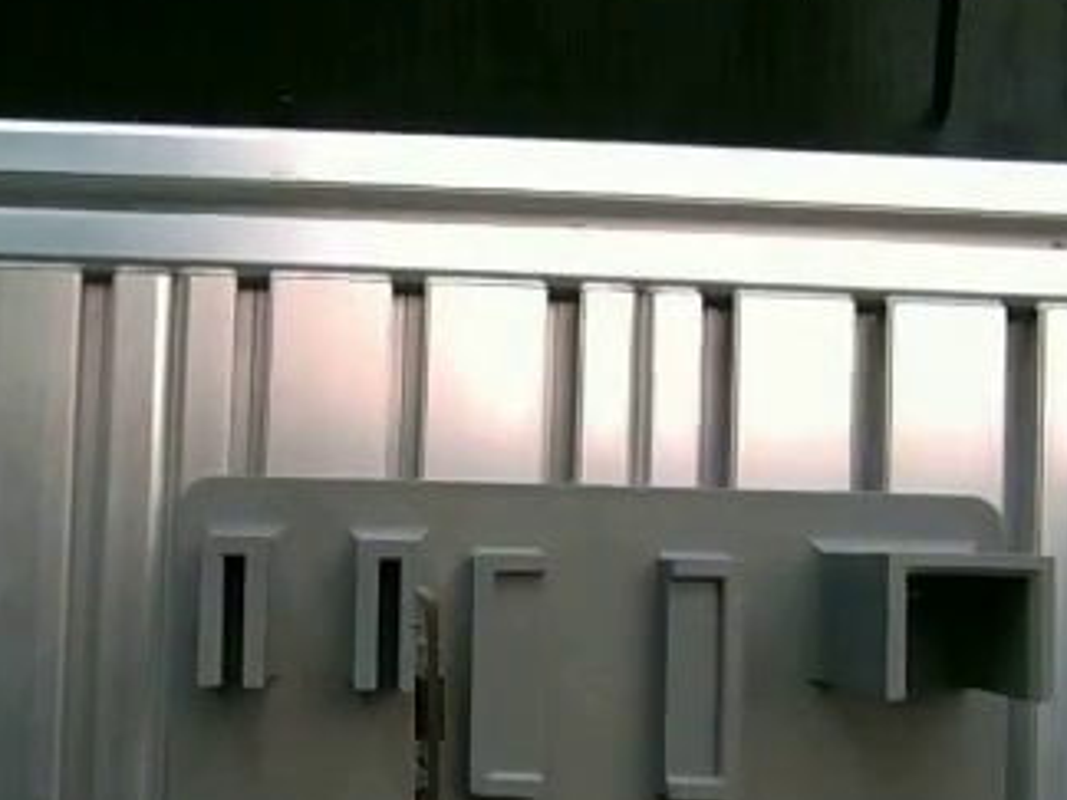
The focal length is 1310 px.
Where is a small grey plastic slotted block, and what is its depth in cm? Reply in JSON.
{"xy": [976, 617], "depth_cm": 31.2}
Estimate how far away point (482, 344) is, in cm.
33.3
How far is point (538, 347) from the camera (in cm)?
33.4
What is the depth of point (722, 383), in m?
0.337
